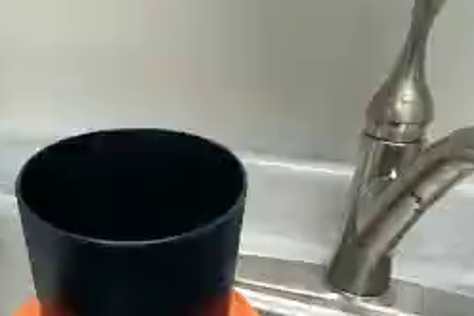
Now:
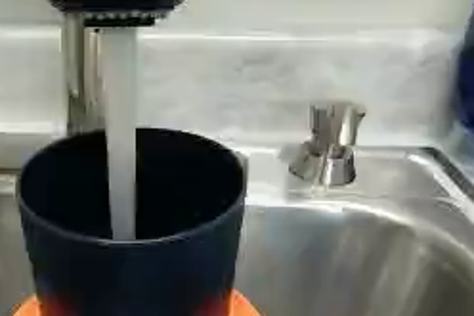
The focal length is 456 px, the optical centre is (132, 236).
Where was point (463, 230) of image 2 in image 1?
out of view
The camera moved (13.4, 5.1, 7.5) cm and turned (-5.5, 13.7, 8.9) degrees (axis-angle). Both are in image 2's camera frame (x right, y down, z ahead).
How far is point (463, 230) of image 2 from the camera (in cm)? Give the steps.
Match in image 1: out of view, so can't triangulate
Estimated depth ~ 32.0 cm
